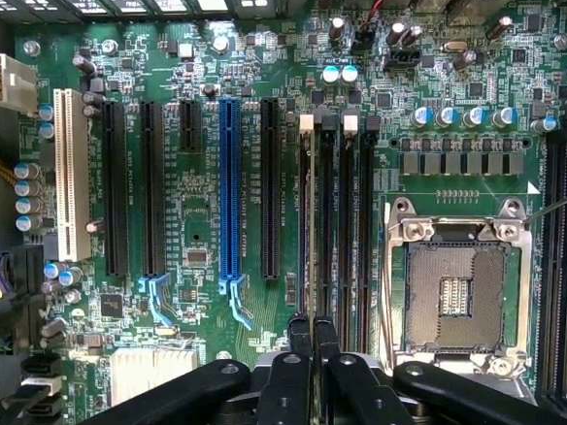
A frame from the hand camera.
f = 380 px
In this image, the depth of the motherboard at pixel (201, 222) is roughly 0.200 m.
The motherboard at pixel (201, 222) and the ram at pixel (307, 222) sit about 0.055 m from each other.
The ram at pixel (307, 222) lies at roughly 0.197 m from the camera.
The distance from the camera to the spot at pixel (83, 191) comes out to 0.193 m.
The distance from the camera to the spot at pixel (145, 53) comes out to 0.196 m.
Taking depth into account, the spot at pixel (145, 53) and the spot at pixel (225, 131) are 0.060 m apart.
